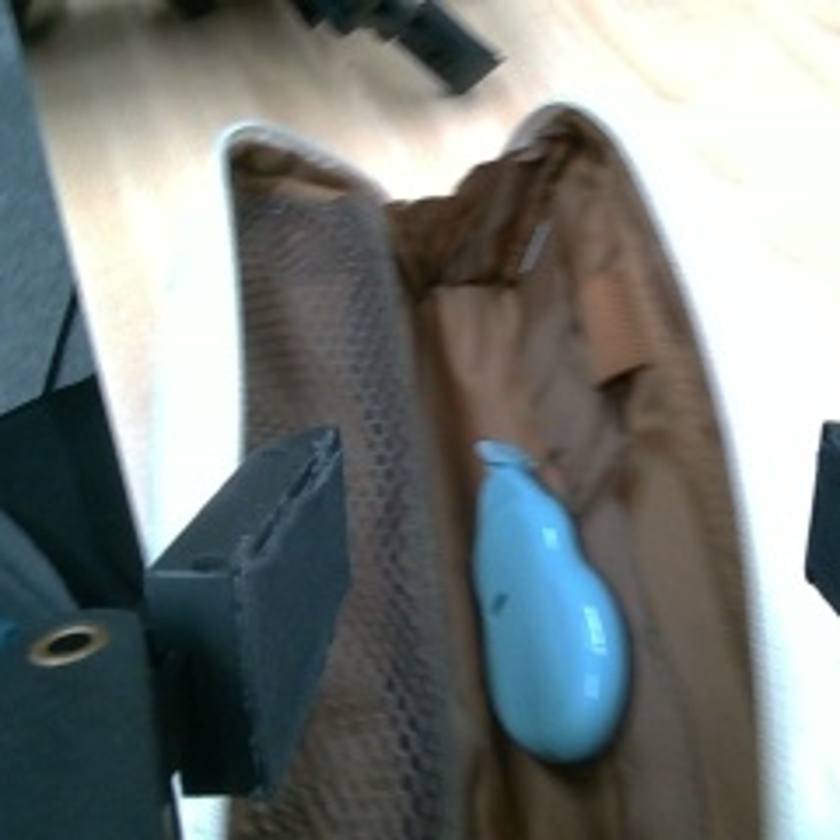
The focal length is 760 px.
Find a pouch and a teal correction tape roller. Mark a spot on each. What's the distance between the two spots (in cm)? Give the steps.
Pouch: at (460, 320), depth ~ 26.4 cm
Teal correction tape roller: at (547, 607), depth ~ 19.4 cm
Offset across the image ~ 8.6 cm
Depth offset = 26.4 - 19.4 = 7.0 cm
Straight-line distance = sqrt(offset across the image**2 + depth offset**2) = sqrt(8.6**2 + 7.0**2) = 11.1 cm
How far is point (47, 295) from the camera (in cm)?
98.6
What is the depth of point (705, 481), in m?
0.147
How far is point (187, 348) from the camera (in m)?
0.158
